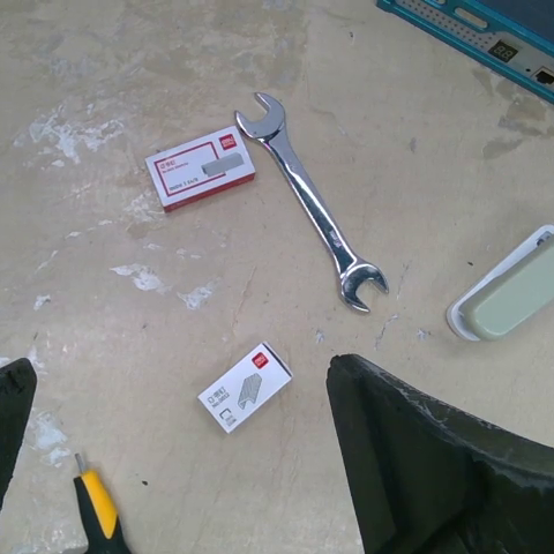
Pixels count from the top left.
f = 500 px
the small white box seen at (249, 383) z distance from camera ... 31.9 cm
the small white box seen at (249, 383) width, estimated ... 2.9 cm
the silvery open-ended wrench depth ... 35.3 cm
